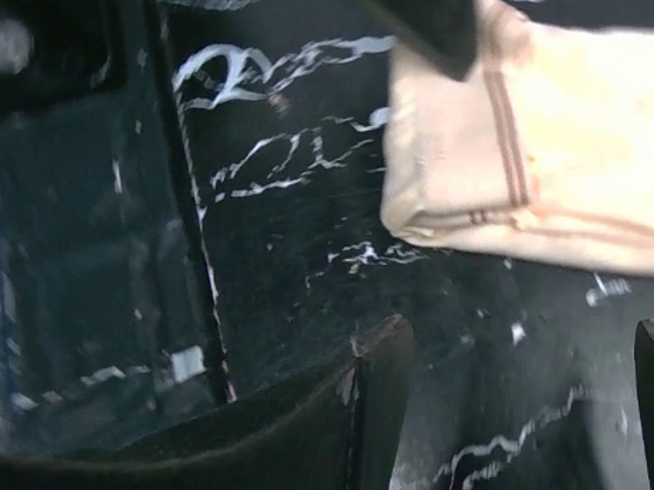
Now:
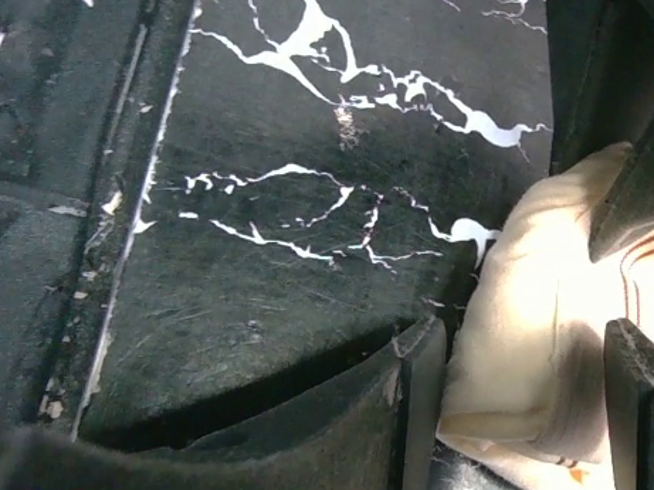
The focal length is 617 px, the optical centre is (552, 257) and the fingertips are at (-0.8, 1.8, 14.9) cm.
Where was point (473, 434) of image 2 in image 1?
[413, 226]
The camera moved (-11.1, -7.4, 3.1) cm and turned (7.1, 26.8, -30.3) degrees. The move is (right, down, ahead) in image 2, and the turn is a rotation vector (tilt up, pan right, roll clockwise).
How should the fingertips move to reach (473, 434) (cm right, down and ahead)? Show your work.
In image 1: (413, 226)
Lens distortion: small
Corrected for the turn = (413, 226) rotated by (-7.1, -26.8, 30.3) degrees = (88, 132)
Disparity in x = 88 − 473 = -385 px
Pixels from centre = 88 − 552 = -464 px
Depth = (focal length × move right − pixels from centre × move ahead) ÷ disparity = (617 × (-11.1) − (-464) × 3.1) ÷ (-385) = (-6848.7 − (-1438.4)) ÷ (-385) = -5410.3 ÷ (-385) = 14.1 cm
Right of the camera = (x − centre x) × depth ÷ focal length = (473 − 552) × 14.1 ÷ 617 = -1.8 cm
Down from the camera = (y − centre y) × depth ÷ focal length = (434 − 257) × 14.1 ÷ 617 = 4.0 cm
From the fingertips = (right, down, depth) − fingertips = (-1.8, 4.0, 14.1) − (-0.8, 1.8, 14.9) = (-1.0, 2.2, -0.8) cm
If I closed now, would that point be between the fingertips? yes
